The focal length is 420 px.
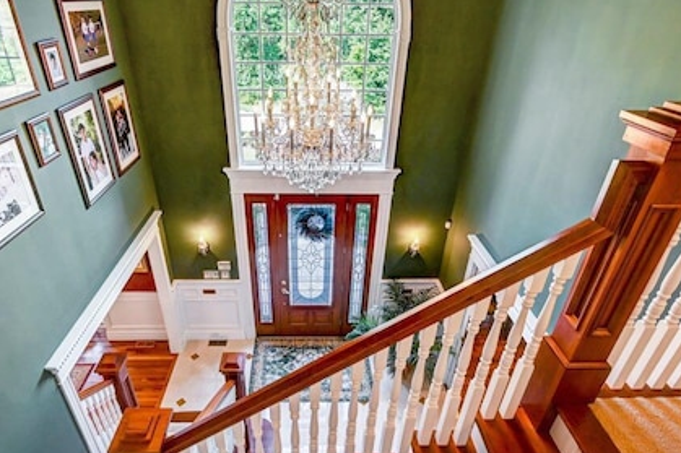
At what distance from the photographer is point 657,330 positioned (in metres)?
1.52

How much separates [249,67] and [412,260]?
2942mm

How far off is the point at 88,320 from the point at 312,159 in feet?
6.79

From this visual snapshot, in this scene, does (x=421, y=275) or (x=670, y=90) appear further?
(x=421, y=275)

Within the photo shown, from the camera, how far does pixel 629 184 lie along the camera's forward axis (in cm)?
121

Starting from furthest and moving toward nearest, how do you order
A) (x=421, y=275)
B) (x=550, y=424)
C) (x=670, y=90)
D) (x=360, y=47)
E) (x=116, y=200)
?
1. (x=421, y=275)
2. (x=360, y=47)
3. (x=116, y=200)
4. (x=670, y=90)
5. (x=550, y=424)

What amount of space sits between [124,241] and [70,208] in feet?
3.12

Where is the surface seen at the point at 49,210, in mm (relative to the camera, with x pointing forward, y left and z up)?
(2665, 1923, 104)

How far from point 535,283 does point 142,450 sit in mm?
1396

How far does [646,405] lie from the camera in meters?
1.59

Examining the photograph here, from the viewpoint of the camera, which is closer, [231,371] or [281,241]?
[231,371]

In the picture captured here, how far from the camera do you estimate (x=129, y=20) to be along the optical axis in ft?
12.7

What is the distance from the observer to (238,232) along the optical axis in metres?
4.89

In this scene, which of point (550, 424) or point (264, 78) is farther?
point (264, 78)

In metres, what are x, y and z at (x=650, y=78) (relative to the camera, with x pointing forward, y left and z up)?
(2.38, -1.60, 0.76)

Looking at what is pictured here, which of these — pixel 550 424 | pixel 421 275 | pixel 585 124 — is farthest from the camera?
pixel 421 275

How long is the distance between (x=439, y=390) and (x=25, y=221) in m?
2.47

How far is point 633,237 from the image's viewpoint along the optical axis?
1264 mm

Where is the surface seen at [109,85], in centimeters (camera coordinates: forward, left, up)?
(355, 198, 120)

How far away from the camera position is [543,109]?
3.36 m

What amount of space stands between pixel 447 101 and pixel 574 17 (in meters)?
1.58

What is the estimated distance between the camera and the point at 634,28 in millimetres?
2500

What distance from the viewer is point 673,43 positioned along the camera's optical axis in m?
2.26
